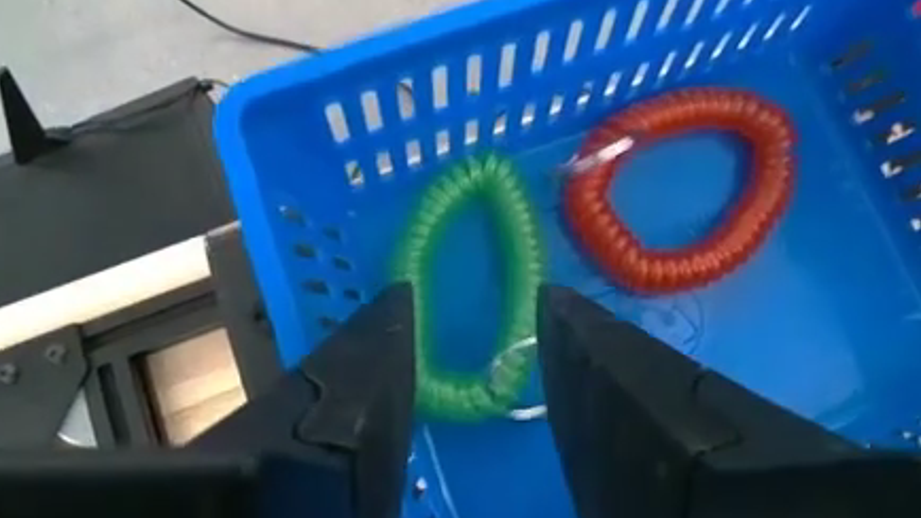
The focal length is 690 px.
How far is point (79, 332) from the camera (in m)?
0.277
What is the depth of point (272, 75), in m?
0.117
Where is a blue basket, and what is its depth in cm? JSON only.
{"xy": [881, 3], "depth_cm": 15.3}
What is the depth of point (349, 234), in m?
0.157
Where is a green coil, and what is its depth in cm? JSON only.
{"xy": [476, 395], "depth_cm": 15.0}
